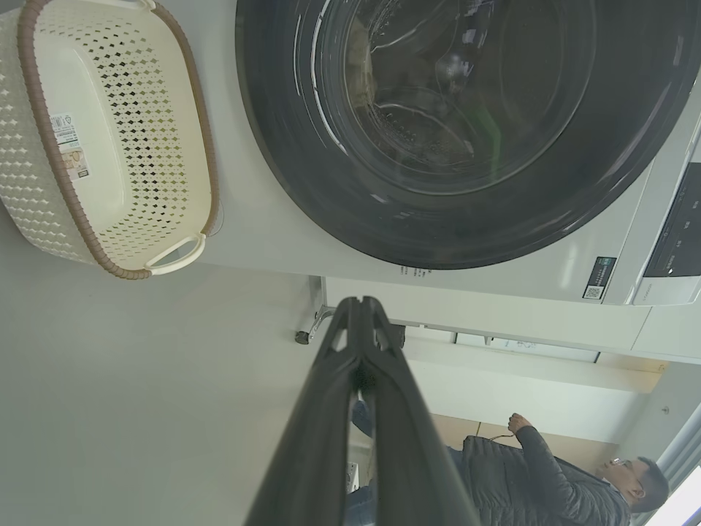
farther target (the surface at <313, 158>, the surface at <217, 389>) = surface at <217, 389>
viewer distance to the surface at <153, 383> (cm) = 64.0
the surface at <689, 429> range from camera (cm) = 314.1
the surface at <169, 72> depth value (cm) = 45.8
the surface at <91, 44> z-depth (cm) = 42.7
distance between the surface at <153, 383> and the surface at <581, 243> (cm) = 71.9
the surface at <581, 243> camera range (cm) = 44.4
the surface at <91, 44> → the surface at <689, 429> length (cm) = 478.7
